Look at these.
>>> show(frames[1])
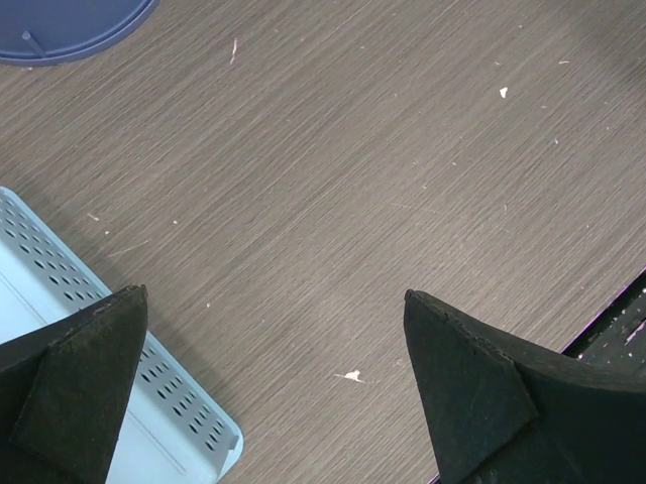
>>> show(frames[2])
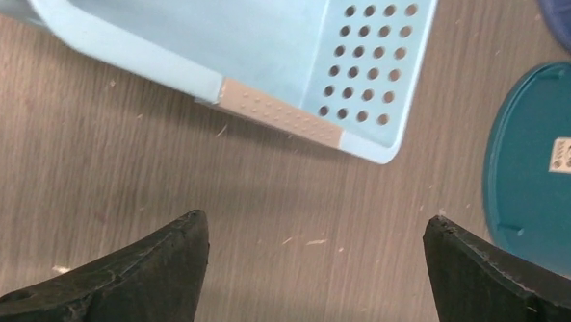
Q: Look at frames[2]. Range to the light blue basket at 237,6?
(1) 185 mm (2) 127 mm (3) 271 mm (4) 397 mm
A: 3
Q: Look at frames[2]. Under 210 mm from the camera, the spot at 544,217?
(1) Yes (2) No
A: 2
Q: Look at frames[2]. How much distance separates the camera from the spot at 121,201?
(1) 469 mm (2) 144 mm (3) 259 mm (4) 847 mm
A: 3
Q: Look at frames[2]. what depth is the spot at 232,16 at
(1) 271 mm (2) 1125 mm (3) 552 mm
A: 1
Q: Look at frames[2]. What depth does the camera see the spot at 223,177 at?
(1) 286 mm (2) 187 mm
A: 1
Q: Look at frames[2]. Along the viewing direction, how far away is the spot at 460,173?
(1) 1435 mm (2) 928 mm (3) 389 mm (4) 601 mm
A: 3
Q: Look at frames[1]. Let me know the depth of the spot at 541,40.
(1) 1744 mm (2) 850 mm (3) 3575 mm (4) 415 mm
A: 4
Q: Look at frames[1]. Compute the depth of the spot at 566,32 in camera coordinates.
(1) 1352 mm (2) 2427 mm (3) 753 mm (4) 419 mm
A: 4
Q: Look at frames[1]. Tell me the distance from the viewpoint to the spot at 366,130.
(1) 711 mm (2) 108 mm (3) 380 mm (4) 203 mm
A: 3
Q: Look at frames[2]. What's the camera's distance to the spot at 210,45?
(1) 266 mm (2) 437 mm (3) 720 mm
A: 1
